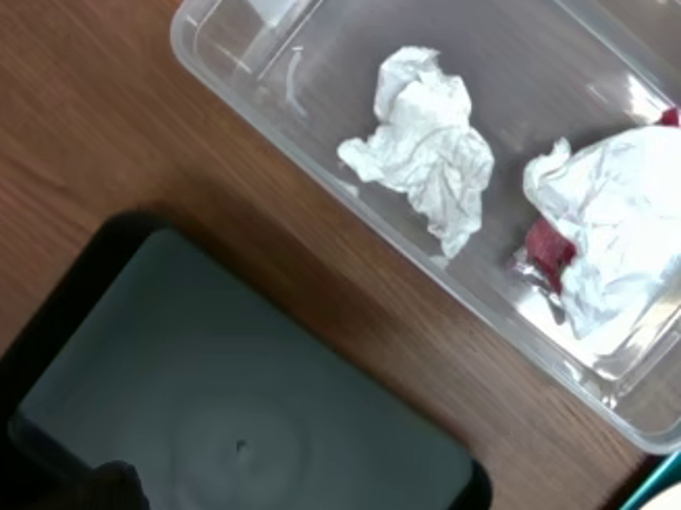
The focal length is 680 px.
- Quick one: depth of pixel <187, 177>?
- About 43.7 centimeters from the camera.
- What's the range from the camera to pixel <202, 382>?
- 43.5 centimeters, roughly.
- How far is pixel <520, 380> to pixel <202, 382>?
- It's about 19.5 centimeters.
- Checking: how far is pixel <628, 100> from my camera right now?
- Maybe 38.9 centimeters.
- I want to know how far pixel <520, 380> is from the camera.
- That's 40.7 centimeters.
- Work out how far pixel <615, 36> is from the camera's viewpoint.
- Around 38.6 centimeters.
